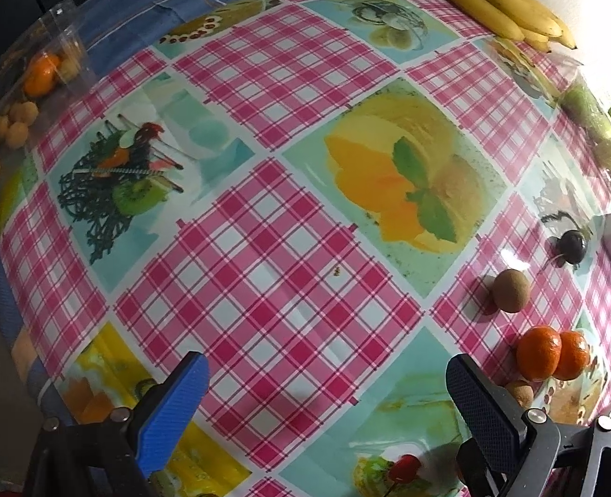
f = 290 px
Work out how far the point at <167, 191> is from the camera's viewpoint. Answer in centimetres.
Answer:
Around 14.1 cm
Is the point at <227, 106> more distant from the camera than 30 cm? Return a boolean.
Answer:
False
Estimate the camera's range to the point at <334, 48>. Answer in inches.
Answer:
Around 6.9 in
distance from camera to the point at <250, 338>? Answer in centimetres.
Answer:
Around 12.9 cm
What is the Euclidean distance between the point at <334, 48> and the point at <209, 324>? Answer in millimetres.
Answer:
Around 202 mm
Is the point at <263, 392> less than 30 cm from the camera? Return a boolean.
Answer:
True
